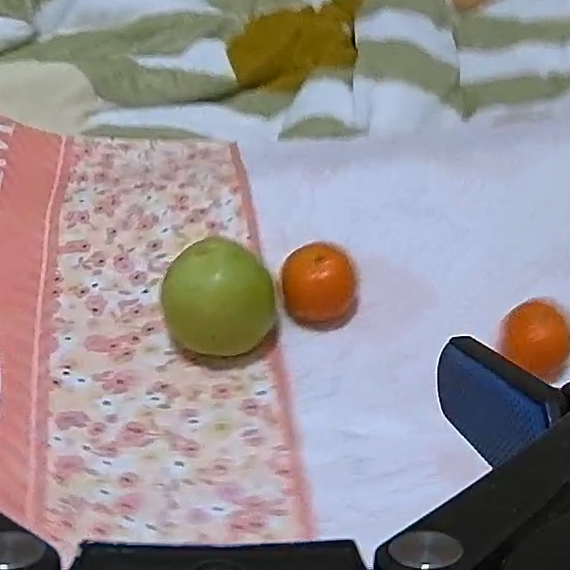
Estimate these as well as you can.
the smooth green apple at pixel 215,289 grip opening: 2 inches
camera proximity the small orange at pixel 320,289 vs the flowery pink cloth: the small orange
